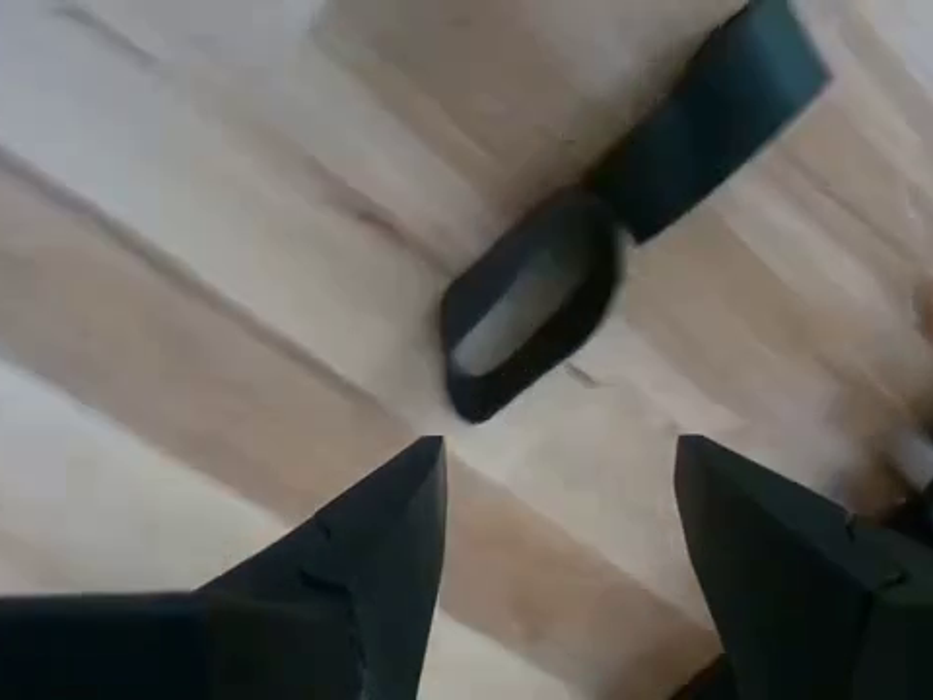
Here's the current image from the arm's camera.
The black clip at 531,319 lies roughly 0.043 m from the fingertips.
